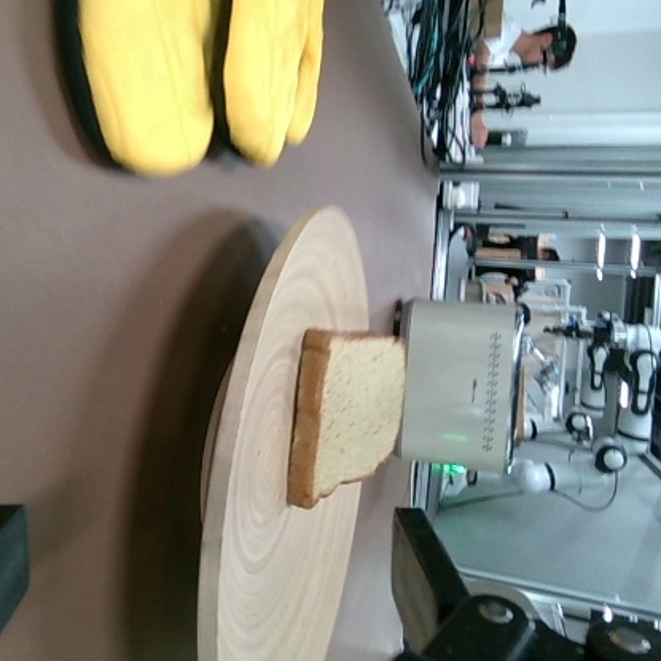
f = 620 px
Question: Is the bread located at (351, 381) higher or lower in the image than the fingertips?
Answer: higher

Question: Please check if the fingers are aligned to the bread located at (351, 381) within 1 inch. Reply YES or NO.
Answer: NO

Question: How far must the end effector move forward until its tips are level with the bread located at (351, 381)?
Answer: 168 millimetres

